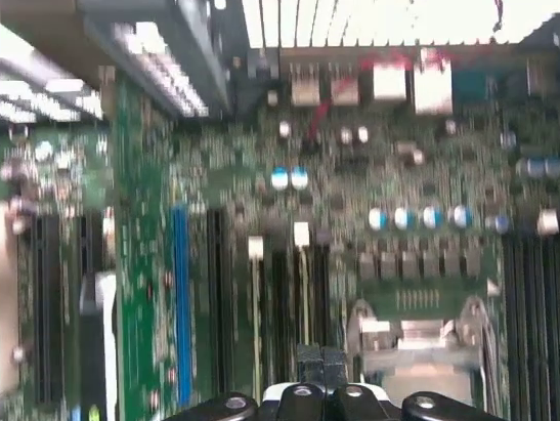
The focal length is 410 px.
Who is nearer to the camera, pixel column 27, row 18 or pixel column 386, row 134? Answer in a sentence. From the camera's viewpoint, the closer of pixel column 27, row 18 and pixel column 386, row 134 is pixel column 27, row 18.
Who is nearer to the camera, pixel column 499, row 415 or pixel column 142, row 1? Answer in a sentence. From the camera's viewpoint, the closer of pixel column 499, row 415 and pixel column 142, row 1 is pixel column 142, row 1.
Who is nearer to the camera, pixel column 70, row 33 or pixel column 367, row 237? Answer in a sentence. From the camera's viewpoint, the closer of pixel column 70, row 33 and pixel column 367, row 237 is pixel column 70, row 33.
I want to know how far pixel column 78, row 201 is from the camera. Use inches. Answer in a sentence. From the lens, pixel column 78, row 201 is about 7.8 in away.
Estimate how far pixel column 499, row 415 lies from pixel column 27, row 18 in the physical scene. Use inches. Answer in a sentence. Measured in 3D, the distance from pixel column 27, row 18 to pixel column 499, row 415 is 9.5 in.
